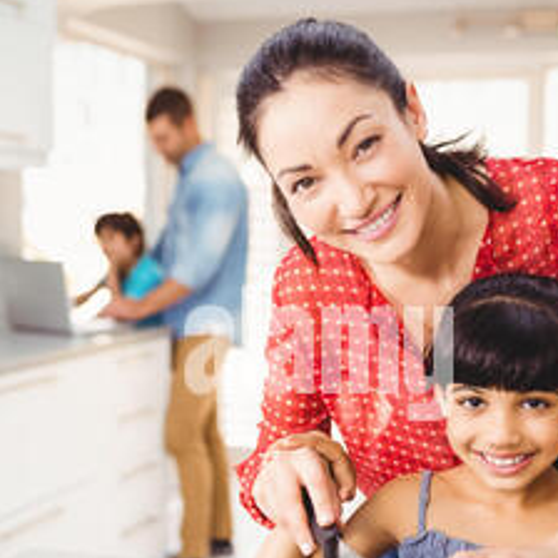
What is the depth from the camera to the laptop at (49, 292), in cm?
293.8
